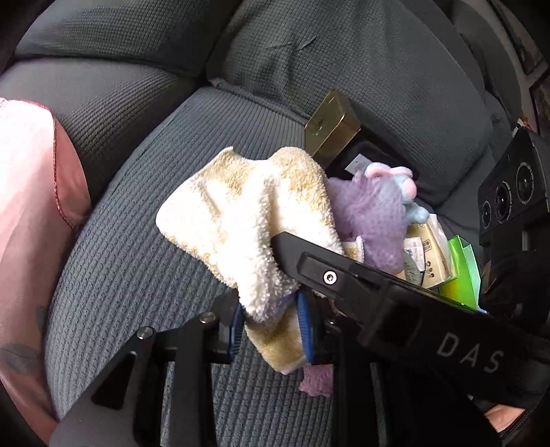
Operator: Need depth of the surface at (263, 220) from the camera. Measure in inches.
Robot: Approx. 4.3 inches.
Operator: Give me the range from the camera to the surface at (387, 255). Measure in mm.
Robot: Approx. 143 millimetres.
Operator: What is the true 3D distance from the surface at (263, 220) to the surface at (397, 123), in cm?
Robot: Approx. 35.7 centimetres.
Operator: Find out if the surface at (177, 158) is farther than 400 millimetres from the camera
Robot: Nope.
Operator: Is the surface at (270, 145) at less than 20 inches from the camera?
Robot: Yep.
